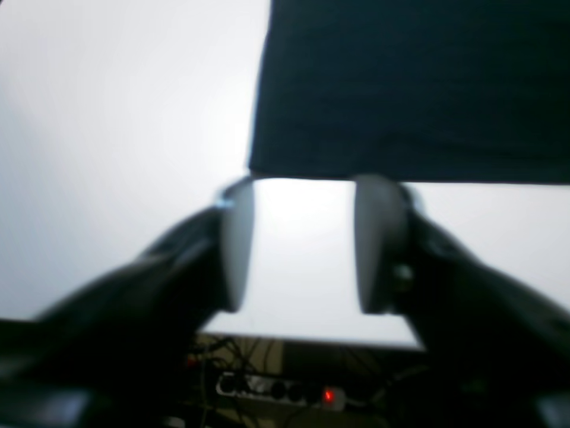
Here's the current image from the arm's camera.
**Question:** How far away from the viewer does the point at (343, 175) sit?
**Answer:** 237 millimeters

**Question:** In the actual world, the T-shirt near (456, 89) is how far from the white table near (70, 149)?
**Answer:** 315 millimeters

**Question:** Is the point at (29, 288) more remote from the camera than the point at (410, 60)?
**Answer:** No

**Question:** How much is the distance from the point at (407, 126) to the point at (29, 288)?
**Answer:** 294 millimeters

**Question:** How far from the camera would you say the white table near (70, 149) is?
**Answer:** 269 millimeters

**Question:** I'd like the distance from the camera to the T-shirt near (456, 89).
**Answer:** 256 millimeters

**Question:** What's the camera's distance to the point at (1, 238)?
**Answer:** 245 millimeters

